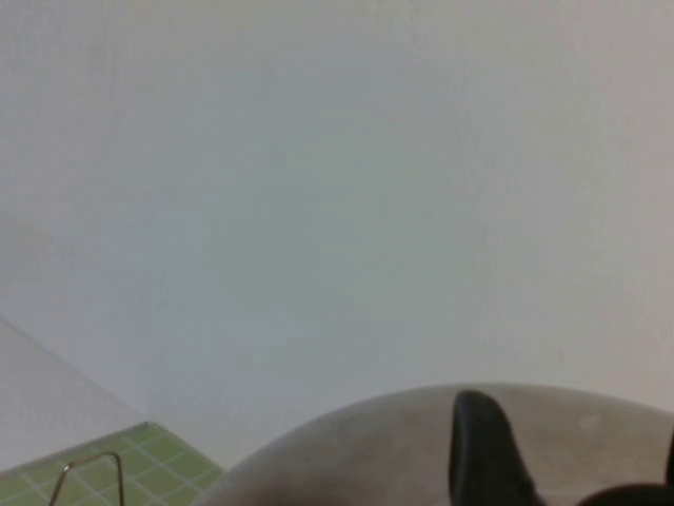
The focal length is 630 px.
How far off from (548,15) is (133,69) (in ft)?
1.111

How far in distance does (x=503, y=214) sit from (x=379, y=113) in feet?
0.357

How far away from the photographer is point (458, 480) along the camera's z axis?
0.088 meters

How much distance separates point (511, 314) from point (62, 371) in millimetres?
509

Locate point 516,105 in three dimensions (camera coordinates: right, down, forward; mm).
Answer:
(113, -93, 382)

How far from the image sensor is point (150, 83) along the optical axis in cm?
53.1

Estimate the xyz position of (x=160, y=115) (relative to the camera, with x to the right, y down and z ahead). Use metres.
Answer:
(-0.140, -0.121, 0.533)

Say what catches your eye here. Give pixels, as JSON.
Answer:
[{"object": "lid", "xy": [369, 454]}]

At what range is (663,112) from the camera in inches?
13.09

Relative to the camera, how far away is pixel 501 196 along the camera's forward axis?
39.8cm

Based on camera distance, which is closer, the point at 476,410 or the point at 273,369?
the point at 476,410

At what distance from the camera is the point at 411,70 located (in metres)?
0.415

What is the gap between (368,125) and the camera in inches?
17.26

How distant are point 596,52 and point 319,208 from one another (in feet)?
0.693

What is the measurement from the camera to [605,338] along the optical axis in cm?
37.4

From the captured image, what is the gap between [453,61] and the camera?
399mm

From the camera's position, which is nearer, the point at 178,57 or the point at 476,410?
the point at 476,410
